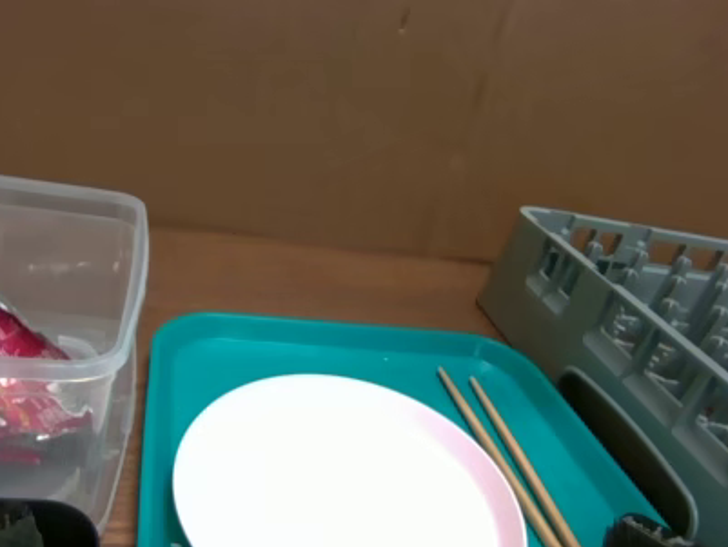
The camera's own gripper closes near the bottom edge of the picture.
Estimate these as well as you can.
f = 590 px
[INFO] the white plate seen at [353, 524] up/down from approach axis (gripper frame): Down 15.7 centimetres.
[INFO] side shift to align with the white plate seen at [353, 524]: Right 1.5 centimetres.
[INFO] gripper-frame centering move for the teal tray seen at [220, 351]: Left 7.5 centimetres, down 12.9 centimetres.
